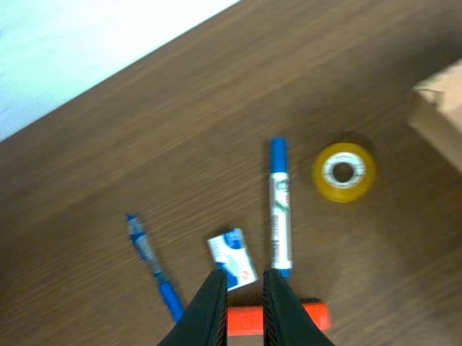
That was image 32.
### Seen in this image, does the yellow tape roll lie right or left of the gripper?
right

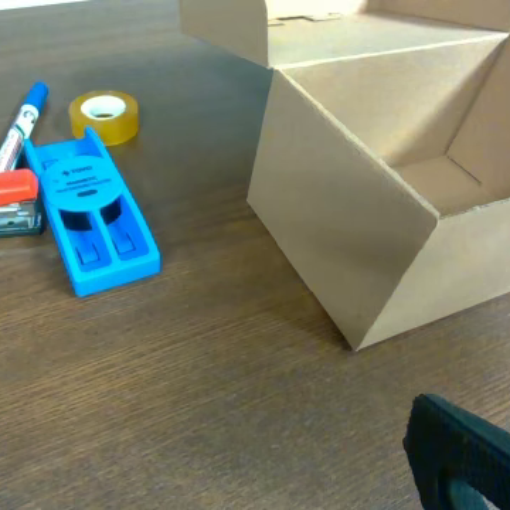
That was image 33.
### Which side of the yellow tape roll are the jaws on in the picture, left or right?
right

